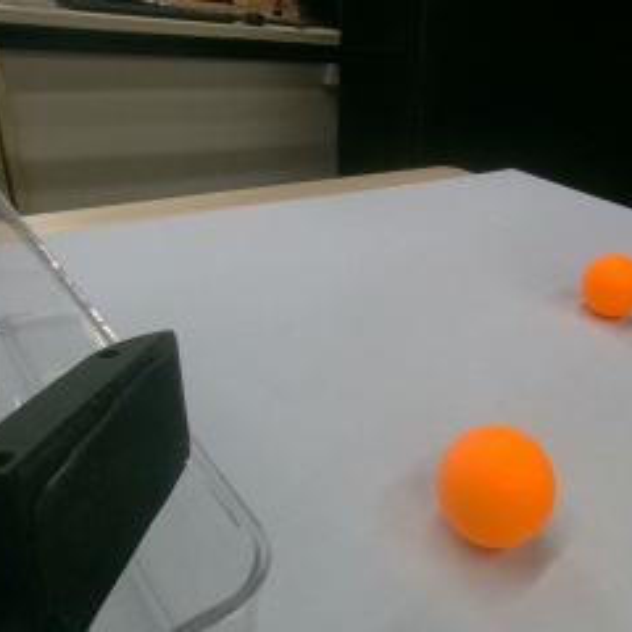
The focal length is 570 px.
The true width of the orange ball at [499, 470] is 0.04 meters.
